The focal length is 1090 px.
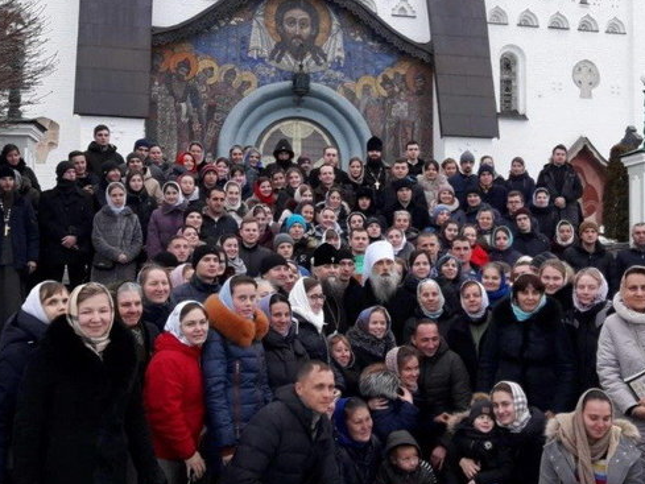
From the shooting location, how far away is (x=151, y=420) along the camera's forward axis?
6170 mm

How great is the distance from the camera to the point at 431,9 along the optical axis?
885 inches

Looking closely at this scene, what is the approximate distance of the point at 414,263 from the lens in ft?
29.9

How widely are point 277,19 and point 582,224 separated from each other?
11.8m

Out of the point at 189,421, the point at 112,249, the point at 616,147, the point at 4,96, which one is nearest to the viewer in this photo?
the point at 189,421

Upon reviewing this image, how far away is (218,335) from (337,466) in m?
1.06

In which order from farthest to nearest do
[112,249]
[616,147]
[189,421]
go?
[616,147]
[112,249]
[189,421]

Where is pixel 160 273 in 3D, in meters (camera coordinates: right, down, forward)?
(-1.07, 0.21, 7.21)

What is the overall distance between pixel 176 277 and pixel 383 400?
211 cm

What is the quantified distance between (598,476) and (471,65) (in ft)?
56.0

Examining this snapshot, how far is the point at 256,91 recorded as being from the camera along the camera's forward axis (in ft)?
68.1

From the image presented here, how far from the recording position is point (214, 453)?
630cm

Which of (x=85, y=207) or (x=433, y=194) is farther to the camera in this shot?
(x=433, y=194)

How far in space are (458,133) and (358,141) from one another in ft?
6.67

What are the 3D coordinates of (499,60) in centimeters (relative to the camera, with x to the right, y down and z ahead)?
(383, -395, 2342)

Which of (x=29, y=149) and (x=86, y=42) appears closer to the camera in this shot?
(x=29, y=149)

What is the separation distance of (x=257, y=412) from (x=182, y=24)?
1559 centimetres

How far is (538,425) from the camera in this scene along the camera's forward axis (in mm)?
6570

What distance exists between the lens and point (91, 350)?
17.5 feet

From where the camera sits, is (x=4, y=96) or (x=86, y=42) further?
(x=86, y=42)

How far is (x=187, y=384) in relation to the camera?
6246mm

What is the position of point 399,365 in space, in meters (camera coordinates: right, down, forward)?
(0.52, 0.85, 7.41)

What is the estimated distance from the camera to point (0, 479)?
17.5 ft
